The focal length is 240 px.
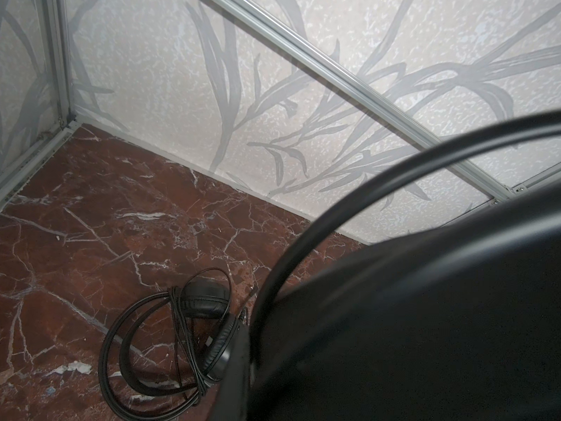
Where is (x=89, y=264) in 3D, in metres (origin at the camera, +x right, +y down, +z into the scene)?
(-0.358, 0.095, 0.410)

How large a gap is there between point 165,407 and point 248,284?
0.266 metres

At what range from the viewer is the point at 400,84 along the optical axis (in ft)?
1.825

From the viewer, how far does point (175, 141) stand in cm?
64.5

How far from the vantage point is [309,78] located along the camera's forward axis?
541 mm

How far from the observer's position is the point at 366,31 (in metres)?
0.481

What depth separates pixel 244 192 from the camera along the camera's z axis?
734 mm

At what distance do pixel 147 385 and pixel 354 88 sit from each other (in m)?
0.660

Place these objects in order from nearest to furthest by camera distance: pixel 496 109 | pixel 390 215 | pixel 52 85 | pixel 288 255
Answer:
1. pixel 288 255
2. pixel 52 85
3. pixel 496 109
4. pixel 390 215

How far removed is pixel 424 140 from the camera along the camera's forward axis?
0.621m

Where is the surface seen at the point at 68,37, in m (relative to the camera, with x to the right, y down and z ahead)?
(-0.448, -0.341, 0.454)

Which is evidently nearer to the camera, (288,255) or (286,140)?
(288,255)

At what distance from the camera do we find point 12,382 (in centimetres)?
29.3

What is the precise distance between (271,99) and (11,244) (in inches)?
22.55

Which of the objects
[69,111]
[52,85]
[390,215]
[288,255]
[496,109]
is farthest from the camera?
[390,215]

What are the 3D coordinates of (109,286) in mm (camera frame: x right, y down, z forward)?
(-318, 131, 411)

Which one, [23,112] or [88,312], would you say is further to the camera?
[23,112]

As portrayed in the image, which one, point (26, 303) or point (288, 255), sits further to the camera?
point (26, 303)

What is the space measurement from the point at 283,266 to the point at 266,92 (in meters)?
0.554

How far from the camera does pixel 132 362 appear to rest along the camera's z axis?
1.233 feet

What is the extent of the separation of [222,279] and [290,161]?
368 millimetres

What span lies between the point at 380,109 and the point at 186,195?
20.04 inches

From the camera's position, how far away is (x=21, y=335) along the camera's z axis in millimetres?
318
